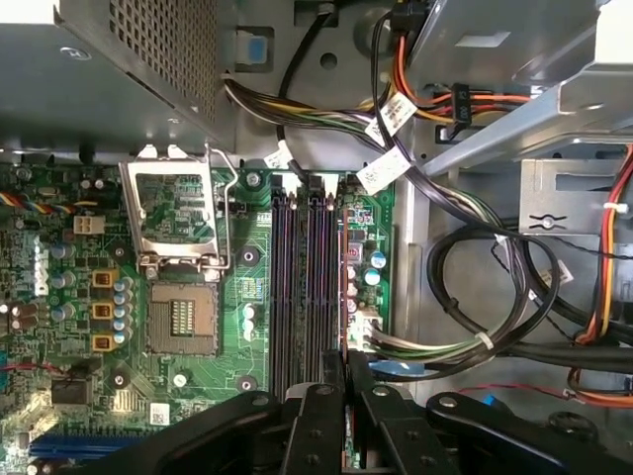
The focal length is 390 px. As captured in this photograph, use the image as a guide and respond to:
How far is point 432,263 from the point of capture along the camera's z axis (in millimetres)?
227

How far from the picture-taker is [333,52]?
0.226 m

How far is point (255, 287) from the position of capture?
0.734 feet

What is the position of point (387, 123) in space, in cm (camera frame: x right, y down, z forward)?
(3.4, -5.8, 19.1)

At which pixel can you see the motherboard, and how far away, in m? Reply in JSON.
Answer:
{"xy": [248, 258], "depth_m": 0.222}

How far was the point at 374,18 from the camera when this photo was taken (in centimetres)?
22.5

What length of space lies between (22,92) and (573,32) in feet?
0.657

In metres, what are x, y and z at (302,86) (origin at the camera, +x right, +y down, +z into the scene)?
(-0.009, -0.090, 0.227)

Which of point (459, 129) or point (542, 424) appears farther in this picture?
point (542, 424)

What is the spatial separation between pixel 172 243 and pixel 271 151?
0.077m

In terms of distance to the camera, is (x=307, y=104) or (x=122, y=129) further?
(x=307, y=104)

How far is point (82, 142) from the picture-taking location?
201 mm

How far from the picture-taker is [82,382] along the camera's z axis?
0.744ft

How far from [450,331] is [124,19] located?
0.219 meters

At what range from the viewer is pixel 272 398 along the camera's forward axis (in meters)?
0.107

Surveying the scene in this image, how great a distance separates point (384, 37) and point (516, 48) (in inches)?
2.97

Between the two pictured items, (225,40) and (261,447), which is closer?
(261,447)

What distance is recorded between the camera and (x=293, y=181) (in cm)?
20.5
